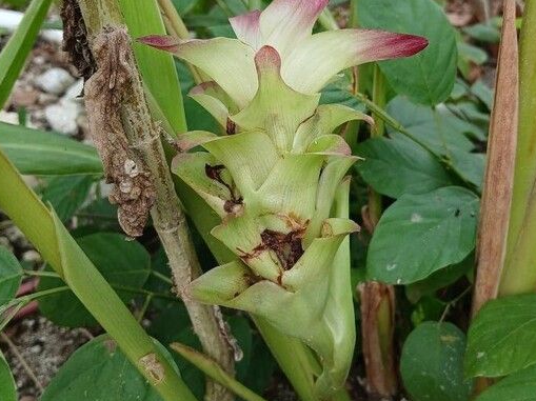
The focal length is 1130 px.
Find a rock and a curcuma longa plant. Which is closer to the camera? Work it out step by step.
Rock: pixel (55, 80), depth ≈ 92.0 cm
Curcuma longa plant: pixel (282, 162), depth ≈ 39.2 cm
Depths: 39.2 < 92.0
Answer: curcuma longa plant
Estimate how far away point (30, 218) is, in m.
0.40
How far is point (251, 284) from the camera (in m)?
0.42
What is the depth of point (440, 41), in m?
0.54
